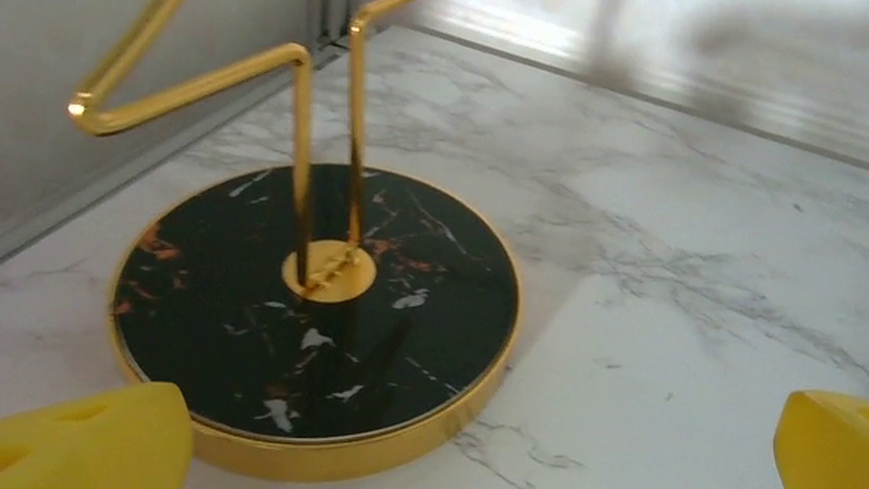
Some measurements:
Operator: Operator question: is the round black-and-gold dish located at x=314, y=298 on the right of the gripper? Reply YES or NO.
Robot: NO
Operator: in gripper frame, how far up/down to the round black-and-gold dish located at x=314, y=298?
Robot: Shift 0.056 metres down.
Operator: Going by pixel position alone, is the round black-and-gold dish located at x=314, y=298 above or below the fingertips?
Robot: In the camera image, the round black-and-gold dish located at x=314, y=298 is above the fingertips.
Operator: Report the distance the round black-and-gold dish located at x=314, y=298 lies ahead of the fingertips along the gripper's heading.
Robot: Looks like 0.110 metres.
